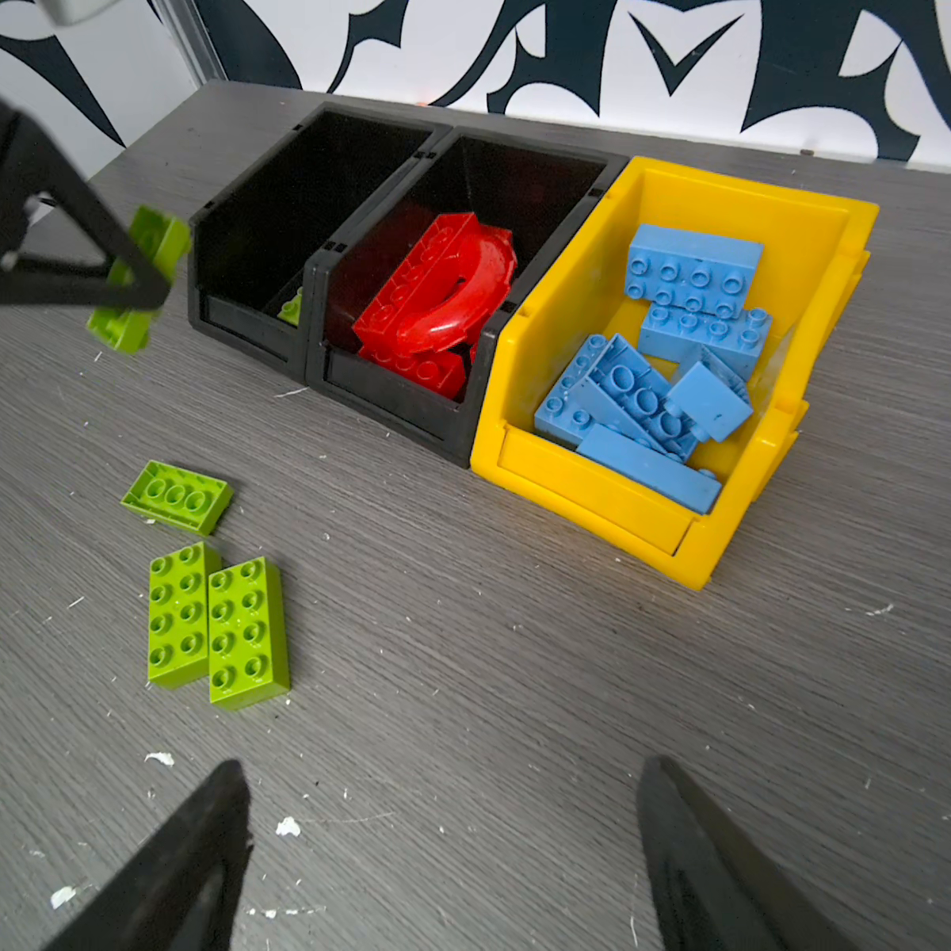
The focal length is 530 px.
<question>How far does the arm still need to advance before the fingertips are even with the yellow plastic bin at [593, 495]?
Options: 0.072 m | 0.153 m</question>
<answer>0.153 m</answer>
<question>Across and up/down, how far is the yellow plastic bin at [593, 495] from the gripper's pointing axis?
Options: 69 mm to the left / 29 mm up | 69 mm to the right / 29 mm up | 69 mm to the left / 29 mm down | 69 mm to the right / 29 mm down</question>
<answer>69 mm to the right / 29 mm down</answer>
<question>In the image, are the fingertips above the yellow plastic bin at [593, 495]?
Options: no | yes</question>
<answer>no</answer>
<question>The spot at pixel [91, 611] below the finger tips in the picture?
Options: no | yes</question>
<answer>no</answer>
